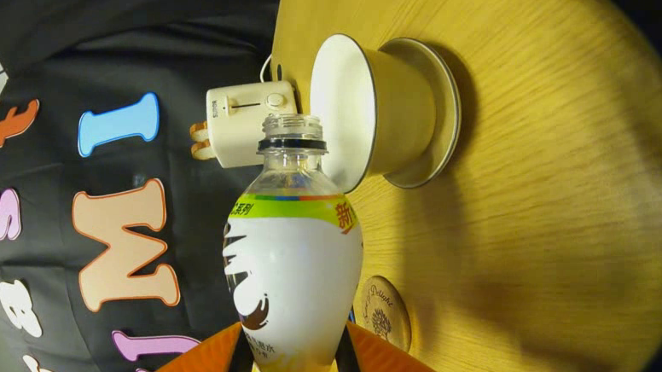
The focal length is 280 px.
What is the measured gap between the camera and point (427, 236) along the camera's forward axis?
209mm

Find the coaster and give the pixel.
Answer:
[384,310]

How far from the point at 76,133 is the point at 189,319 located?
740mm

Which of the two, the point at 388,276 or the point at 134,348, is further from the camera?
the point at 134,348

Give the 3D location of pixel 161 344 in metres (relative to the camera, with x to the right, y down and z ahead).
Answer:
(-0.454, 0.486, 0.519)

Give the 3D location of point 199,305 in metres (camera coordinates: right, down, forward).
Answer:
(-0.341, 0.354, 0.590)

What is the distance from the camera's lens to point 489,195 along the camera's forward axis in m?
0.15

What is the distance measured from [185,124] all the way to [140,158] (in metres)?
0.17

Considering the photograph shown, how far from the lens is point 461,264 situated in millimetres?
172

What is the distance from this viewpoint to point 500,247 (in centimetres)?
13.9

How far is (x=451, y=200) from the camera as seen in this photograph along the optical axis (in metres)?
0.18

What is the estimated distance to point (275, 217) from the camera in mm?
94

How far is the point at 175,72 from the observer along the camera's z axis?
688 mm

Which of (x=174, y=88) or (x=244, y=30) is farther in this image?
(x=244, y=30)

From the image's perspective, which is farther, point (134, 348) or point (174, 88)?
point (174, 88)

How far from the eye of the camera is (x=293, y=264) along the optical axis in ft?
0.29

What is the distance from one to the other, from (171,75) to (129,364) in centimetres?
101.6
